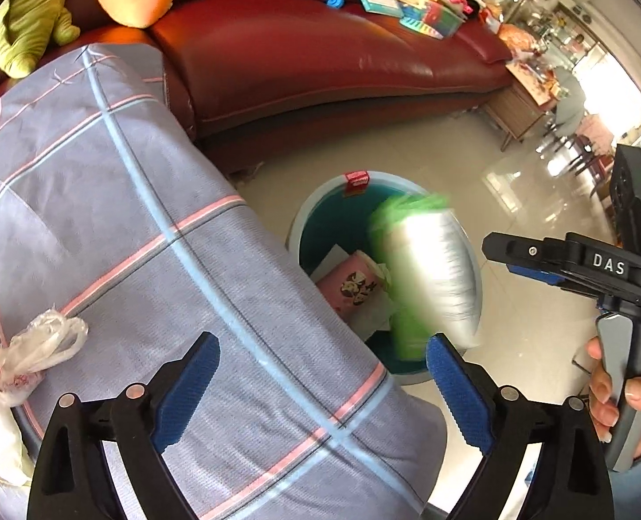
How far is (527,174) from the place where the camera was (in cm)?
147.1

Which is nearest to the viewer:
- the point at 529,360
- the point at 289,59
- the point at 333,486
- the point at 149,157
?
the point at 333,486

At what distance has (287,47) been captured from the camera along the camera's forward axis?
41.2cm

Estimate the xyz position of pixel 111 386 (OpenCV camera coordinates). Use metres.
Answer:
(-0.117, 0.070, 0.106)

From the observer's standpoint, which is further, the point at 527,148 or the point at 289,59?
the point at 527,148

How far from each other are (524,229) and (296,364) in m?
1.518

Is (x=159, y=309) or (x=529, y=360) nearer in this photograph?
(x=159, y=309)

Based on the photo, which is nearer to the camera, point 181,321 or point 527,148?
point 181,321

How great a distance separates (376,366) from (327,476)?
0.077m

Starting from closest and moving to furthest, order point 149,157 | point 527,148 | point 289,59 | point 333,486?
1. point 333,486
2. point 149,157
3. point 289,59
4. point 527,148

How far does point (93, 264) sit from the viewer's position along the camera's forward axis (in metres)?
0.127

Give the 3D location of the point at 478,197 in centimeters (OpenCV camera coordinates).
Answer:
(73.1, -29.2, 109.2)

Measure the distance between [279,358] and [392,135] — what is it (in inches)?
43.84

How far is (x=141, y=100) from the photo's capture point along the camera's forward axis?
0.182 m

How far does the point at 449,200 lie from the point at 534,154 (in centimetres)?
172.6

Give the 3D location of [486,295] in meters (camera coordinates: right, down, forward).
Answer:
(0.616, 0.132, 0.878)

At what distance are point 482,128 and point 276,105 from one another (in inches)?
65.54

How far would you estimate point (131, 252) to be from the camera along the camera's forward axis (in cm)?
13.8

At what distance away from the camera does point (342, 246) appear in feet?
1.300

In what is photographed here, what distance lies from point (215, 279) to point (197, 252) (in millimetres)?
21

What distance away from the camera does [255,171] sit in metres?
0.725

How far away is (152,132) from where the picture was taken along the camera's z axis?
17.0 cm

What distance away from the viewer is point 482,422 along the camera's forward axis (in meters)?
0.059
